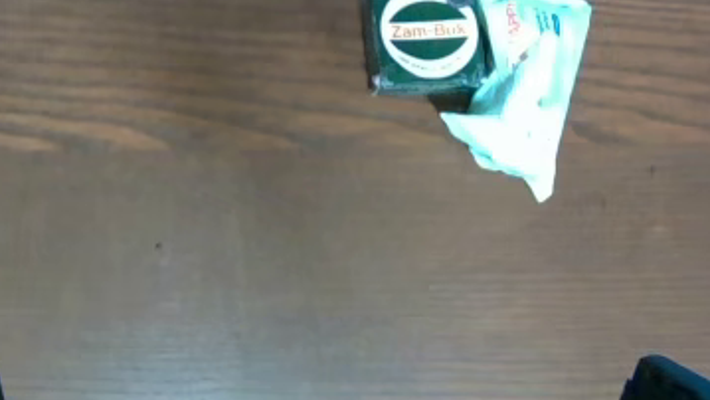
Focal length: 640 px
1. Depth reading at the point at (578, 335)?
roughly 384 mm
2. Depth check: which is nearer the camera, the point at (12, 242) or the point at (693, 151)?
the point at (12, 242)
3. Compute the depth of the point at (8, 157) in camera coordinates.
roughly 340 mm
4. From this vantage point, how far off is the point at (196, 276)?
roughly 351 mm
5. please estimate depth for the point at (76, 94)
roughly 349 mm
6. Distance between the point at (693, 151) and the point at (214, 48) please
roughly 298 mm
